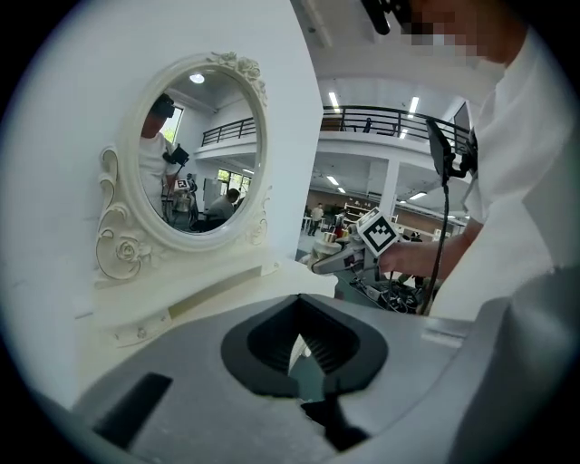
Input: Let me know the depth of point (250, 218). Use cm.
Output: 59.1 centimetres
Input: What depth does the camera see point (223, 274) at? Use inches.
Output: 16.5 inches
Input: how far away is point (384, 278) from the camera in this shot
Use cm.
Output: 27.2 centimetres
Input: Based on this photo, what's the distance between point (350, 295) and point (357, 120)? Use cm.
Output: 406.6 centimetres
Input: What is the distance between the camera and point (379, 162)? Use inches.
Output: 105.7 inches
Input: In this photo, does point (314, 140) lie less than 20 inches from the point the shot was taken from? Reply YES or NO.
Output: NO
